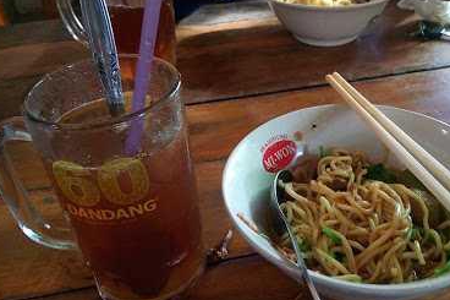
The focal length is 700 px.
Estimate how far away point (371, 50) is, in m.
0.652
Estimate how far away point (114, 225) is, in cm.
35.4
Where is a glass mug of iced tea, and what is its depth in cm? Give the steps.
Pixel: (110, 183)
Edges: (49, 75), (176, 298)
Apparent size = sqrt((176 - 49)^2 + (298 - 75)^2) = 257 px
Real size ≈ 13.3 cm
Depth = focal length * real size / apparent size = 700 * 13.3 / 257 = 36.2 cm
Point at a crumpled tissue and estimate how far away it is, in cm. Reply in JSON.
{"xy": [434, 10], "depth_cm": 68.8}
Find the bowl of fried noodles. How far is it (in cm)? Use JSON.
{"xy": [360, 203], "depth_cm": 43.8}
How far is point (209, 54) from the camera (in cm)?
65.6
